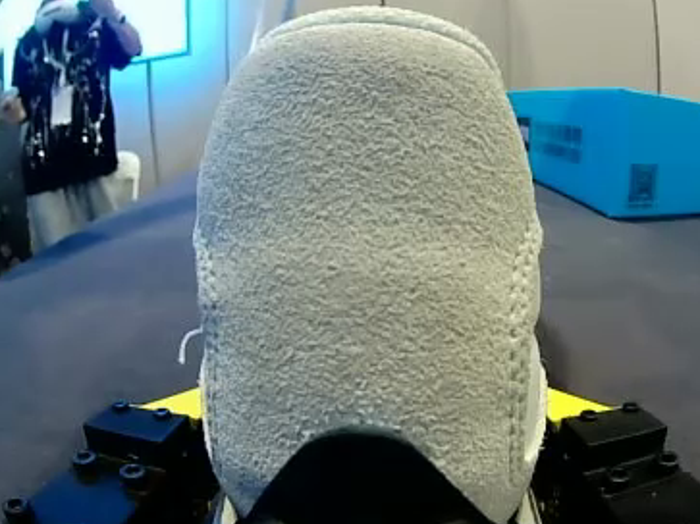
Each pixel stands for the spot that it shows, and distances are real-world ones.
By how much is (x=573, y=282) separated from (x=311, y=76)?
0.791ft

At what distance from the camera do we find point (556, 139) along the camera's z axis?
47.3 centimetres

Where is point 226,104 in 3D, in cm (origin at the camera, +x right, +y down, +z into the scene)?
(-2.6, -3.2, 7.8)

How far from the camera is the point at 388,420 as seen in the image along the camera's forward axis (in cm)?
6.7

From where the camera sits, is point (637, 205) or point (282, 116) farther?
point (637, 205)

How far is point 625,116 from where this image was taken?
324 millimetres

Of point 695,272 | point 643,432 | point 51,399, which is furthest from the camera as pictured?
point 695,272

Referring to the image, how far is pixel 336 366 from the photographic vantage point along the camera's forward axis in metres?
0.069

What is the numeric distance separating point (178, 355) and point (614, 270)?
0.959 ft

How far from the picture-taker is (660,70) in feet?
4.722

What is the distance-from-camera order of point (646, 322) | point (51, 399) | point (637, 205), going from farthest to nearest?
point (637, 205) > point (646, 322) > point (51, 399)

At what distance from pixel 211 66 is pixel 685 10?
2411 mm

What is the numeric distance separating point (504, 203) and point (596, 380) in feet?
0.427

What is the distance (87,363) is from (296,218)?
0.612 feet

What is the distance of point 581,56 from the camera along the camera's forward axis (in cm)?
155.9

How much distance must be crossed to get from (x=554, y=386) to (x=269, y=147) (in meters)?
0.153

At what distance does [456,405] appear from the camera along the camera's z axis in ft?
0.225

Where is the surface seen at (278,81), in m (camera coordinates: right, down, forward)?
(-0.014, -0.035, 0.073)

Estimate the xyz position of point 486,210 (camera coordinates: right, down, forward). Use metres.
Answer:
(0.026, -0.009, 0.073)

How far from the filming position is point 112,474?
6.5 centimetres

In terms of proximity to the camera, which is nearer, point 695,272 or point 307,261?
point 307,261

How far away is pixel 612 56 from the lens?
1502 mm

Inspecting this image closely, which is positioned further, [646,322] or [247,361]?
[646,322]
